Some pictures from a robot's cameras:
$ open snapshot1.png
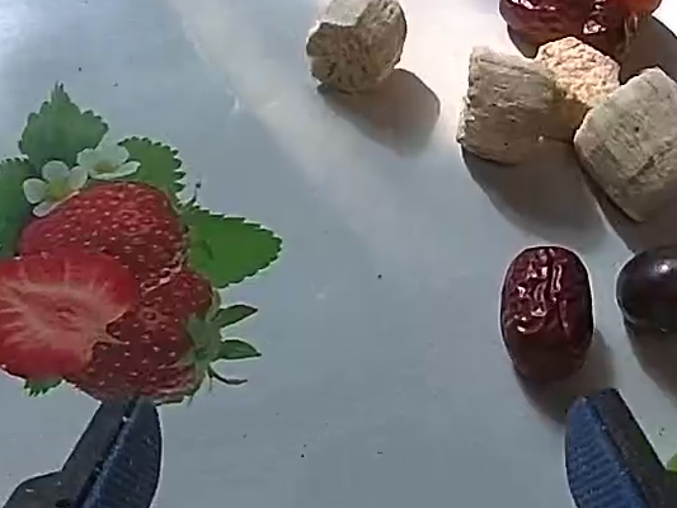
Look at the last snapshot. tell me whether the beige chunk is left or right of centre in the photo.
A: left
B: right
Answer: B: right
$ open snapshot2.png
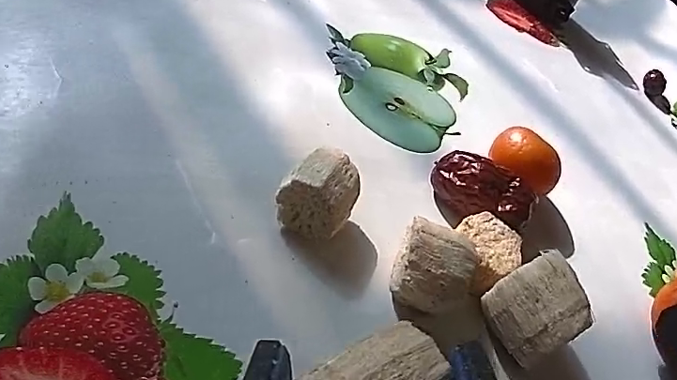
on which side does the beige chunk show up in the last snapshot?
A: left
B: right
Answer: B: right
